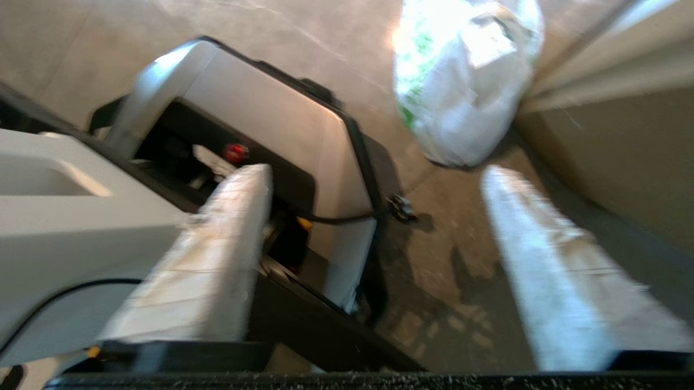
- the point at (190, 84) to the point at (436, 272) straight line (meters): 0.574
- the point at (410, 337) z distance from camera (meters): 0.771
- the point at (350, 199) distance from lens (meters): 0.487
